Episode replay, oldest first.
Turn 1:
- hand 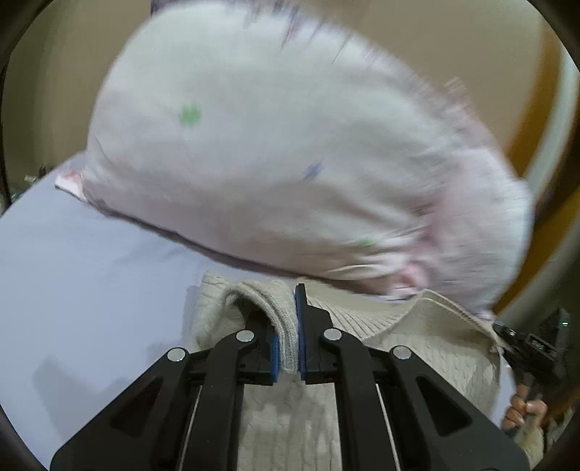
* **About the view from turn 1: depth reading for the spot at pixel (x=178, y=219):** 22.4 centimetres
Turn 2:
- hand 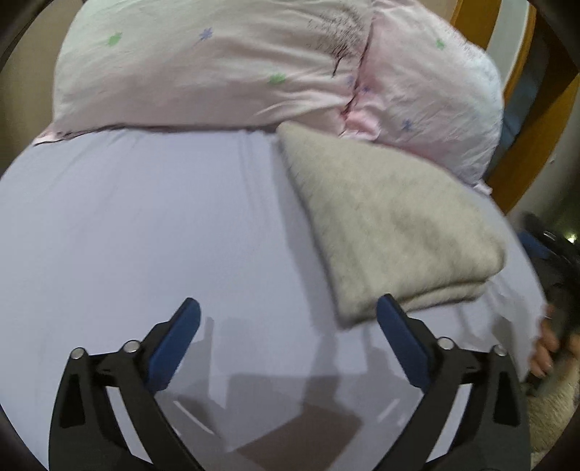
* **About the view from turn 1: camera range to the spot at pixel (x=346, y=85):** 22.1 centimetres
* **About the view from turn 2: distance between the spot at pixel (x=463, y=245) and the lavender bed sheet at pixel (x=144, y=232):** 28.6 centimetres
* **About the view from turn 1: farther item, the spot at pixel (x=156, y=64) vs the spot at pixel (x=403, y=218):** the spot at pixel (x=403, y=218)
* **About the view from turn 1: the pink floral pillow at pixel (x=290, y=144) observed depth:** 21.8 centimetres
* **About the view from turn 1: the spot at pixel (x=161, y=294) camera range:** 19.3 centimetres
